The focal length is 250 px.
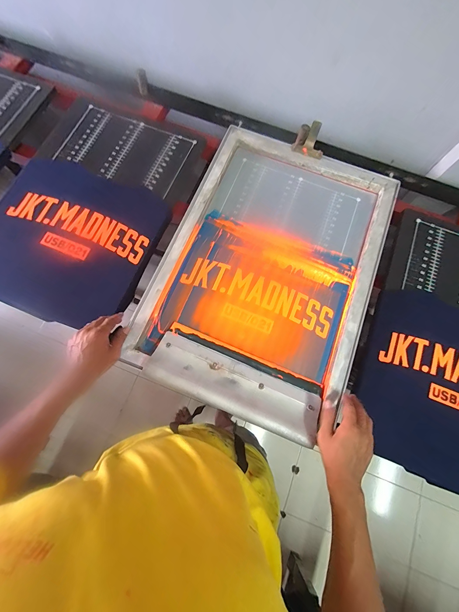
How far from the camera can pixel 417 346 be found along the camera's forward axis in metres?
0.566

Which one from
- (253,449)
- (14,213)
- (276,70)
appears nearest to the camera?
(253,449)

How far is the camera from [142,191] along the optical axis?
2.175ft

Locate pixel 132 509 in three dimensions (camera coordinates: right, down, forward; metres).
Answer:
(-0.092, 0.193, 0.241)

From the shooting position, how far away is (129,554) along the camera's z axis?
20.1 cm

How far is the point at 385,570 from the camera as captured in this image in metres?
1.140

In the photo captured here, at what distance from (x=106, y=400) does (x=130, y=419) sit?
148 mm

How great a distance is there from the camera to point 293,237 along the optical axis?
0.628 m

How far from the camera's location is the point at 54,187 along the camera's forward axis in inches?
25.08

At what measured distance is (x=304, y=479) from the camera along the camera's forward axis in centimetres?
116.6

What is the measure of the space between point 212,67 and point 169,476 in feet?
3.403

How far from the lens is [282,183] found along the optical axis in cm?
66.9

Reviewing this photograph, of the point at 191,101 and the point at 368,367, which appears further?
the point at 191,101

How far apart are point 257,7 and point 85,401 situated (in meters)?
1.555

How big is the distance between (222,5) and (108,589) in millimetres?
1075

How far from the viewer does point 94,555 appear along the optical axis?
193mm

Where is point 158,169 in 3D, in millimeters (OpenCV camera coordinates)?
(-190, -363, 676)

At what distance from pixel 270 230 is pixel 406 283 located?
13.66 inches

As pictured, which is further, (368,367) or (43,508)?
(368,367)

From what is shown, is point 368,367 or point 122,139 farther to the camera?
point 122,139

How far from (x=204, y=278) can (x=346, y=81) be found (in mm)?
713

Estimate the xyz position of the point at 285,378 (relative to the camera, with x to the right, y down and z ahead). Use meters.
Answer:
(0.117, 0.150, 0.529)

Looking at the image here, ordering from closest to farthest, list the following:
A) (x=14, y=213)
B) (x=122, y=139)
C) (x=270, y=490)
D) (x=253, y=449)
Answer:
(x=270, y=490), (x=253, y=449), (x=14, y=213), (x=122, y=139)
